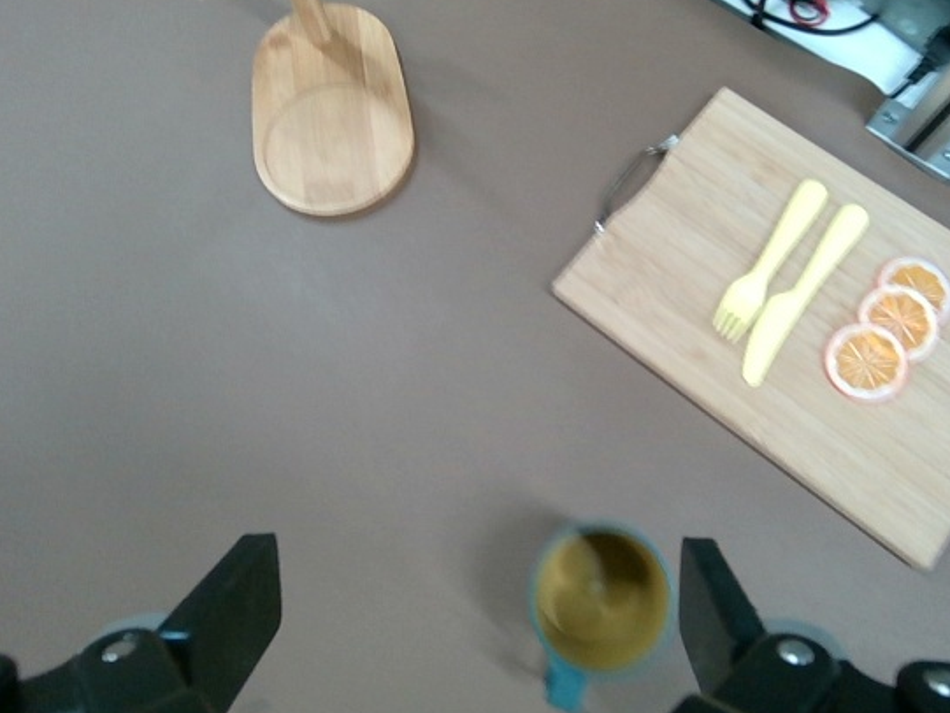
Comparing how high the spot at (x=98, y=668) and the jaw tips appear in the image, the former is lower.
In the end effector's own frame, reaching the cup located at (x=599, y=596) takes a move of 5.9 cm right, 13.8 cm down and 25.7 cm forward.
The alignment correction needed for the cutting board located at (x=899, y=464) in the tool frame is 27.8 cm right and 6.9 cm down.
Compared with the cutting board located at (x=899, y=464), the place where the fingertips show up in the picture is lower.
